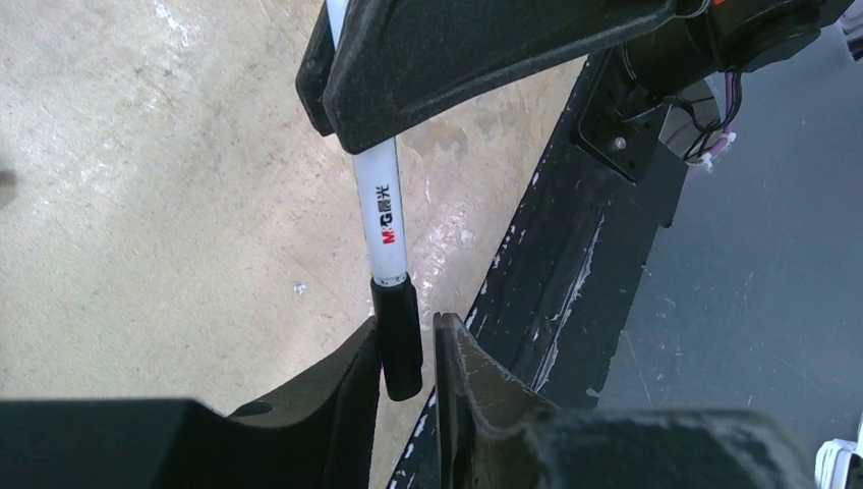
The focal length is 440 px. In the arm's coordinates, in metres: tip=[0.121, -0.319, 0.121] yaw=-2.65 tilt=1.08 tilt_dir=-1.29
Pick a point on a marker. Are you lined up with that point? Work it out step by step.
Marker: pixel (376, 162)
Going straight down, the gripper lands at: (353, 326)
Offset right in the image ≈ -0.027 m (as if seen from straight overhead; perspective puts the point's pixel right of the landing spot)
Offset up in the image ≈ 0.032 m
Image right, in the arm's axes = (cos(yaw), sin(yaw)) = (cos(-2.65), sin(-2.65)) = (-0.882, -0.472)
Image up, in the arm's axes = (-sin(yaw), cos(yaw)) = (0.472, -0.882)
Move = offset right × image right + offset up × image up = -0.027 × (-0.882, -0.472) + 0.032 × (0.472, -0.882) = (0.039, -0.015) m
New position = tip + move = (0.121, -0.319) + (0.039, -0.015) = (0.160, -0.334) m
Distance to move = √(0.039² + (-0.015)²) = 0.042 m
Lined up (within 0.02 m)? 0.042 ≥ 0.02, so no
